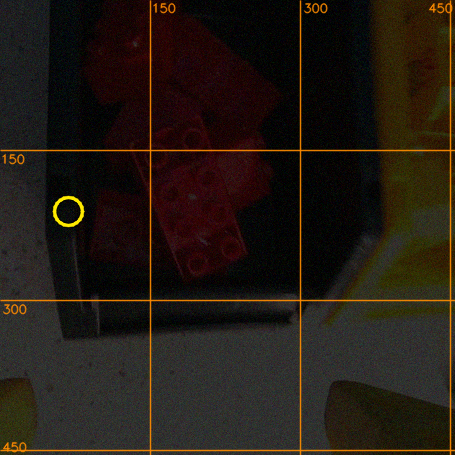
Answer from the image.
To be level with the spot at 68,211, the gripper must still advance 5.4 cm.
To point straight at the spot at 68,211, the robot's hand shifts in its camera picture up.
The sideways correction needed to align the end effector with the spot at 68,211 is 3.6 cm to the left.
